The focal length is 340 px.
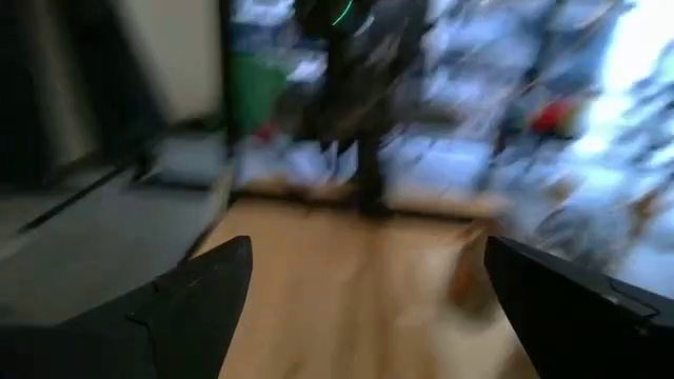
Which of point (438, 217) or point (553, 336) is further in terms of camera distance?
point (438, 217)

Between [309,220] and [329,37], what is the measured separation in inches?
21.88

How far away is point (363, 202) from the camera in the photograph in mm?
880

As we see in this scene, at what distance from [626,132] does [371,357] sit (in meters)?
2.83

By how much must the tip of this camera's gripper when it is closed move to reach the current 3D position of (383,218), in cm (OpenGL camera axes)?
(10.1, -6.2, -83.7)

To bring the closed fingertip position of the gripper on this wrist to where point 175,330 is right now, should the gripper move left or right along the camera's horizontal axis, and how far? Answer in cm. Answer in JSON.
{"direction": "left", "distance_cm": 4.3}

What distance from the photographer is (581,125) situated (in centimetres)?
244.9

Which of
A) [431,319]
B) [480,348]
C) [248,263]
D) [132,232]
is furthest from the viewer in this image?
[132,232]

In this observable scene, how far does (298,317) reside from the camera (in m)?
0.60

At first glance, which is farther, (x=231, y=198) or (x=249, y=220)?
(x=231, y=198)

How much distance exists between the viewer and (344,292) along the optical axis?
2.214 ft

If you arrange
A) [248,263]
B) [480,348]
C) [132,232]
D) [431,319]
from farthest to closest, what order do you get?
[132,232], [431,319], [480,348], [248,263]

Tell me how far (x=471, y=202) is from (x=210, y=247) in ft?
2.54

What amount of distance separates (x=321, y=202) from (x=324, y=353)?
1.605 feet

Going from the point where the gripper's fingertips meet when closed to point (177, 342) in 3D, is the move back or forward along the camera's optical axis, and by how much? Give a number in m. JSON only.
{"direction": "back", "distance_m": 0.043}

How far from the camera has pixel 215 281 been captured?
0.263ft

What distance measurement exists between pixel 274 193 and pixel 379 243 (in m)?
0.34

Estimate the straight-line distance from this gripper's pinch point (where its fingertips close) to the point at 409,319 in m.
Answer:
0.58

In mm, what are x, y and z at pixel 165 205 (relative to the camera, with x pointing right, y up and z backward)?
(-462, -43, -881)

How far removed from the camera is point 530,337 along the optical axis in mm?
86

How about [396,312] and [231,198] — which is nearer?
[396,312]

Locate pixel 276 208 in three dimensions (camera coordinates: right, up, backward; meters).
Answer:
(-0.181, -0.053, -0.921)

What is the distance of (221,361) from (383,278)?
0.66m

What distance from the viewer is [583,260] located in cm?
181.9

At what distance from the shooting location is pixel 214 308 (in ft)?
0.26

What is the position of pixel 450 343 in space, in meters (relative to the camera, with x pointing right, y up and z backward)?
(0.185, -0.269, -0.589)

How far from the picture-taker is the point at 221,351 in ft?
0.28
